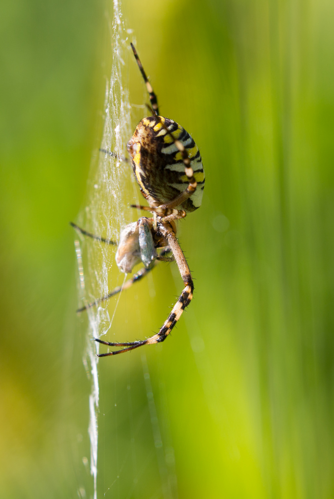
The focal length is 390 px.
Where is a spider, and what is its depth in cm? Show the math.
Location: (166, 203)
Edge pixels: (133, 45), (141, 345)
Size in the image = √((141 - 133)² + (345 - 45)²) = 300 px
Physical size ≈ 3.7 cm
Distance from the camera = focal length · physical size / size in the image = 390 · 3.7 / 300 = 4.8 cm
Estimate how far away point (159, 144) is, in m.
0.044
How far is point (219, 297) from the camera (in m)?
0.047
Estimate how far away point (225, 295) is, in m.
0.046
